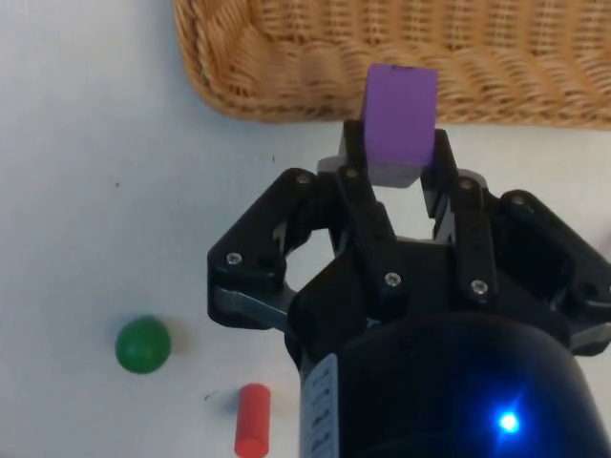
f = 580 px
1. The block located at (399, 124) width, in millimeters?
Best guess: 26 millimeters.
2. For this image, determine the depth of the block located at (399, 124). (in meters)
I'd say 0.209 meters.
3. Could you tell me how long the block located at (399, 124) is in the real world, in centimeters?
I'd guess 4.5 centimeters.
